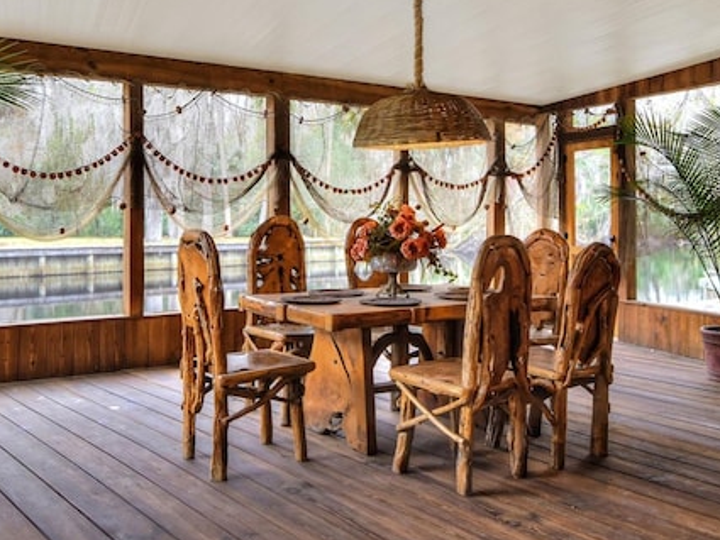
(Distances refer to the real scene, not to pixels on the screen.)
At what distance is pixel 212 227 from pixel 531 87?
3.16 metres

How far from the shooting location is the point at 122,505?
2837 millimetres

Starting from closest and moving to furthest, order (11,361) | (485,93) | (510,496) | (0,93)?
(0,93)
(510,496)
(11,361)
(485,93)

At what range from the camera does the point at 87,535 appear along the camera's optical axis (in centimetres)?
256

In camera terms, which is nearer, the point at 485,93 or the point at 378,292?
the point at 378,292

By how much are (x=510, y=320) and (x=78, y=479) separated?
1.92 metres

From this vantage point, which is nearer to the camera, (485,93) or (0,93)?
(0,93)

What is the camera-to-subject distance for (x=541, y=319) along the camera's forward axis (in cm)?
485

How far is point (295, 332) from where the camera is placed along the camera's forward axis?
4.07 metres

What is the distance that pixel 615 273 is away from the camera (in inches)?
127

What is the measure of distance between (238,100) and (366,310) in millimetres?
3102

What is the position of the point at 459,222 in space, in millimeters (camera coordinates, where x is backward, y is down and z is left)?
(-7032, -456, -955)

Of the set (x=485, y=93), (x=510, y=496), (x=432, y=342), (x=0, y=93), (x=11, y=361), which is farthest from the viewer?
(x=485, y=93)

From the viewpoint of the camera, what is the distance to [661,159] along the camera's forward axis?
610 cm

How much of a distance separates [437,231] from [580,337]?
0.96 metres

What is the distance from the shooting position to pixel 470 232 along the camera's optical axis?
7.21 meters

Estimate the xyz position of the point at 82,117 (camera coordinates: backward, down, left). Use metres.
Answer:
(-5.15, -1.08, 1.97)

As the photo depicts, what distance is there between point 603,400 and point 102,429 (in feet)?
8.23

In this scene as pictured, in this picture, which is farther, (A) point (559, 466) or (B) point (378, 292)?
(B) point (378, 292)

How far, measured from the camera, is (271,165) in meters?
5.99

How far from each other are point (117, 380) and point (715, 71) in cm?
509

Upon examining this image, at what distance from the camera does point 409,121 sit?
12.0 feet

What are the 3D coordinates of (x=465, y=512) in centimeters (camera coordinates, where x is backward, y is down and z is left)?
(-281, 91, -39)
